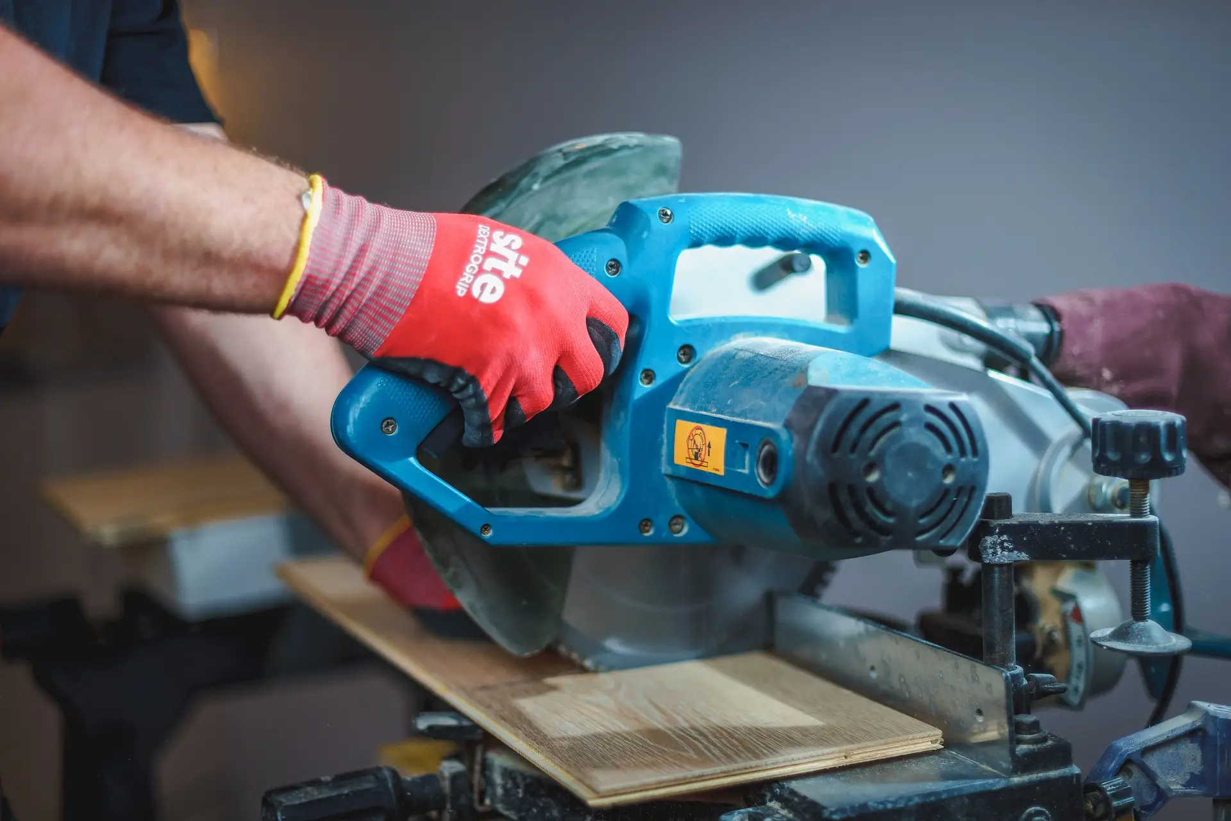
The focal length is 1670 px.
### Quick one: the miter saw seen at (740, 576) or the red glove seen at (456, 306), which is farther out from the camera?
the miter saw

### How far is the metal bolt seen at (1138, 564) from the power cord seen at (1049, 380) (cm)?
around 14.7 centimeters

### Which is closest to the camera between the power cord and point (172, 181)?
point (172, 181)

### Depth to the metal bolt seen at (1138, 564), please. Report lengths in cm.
around 83.2 centimeters

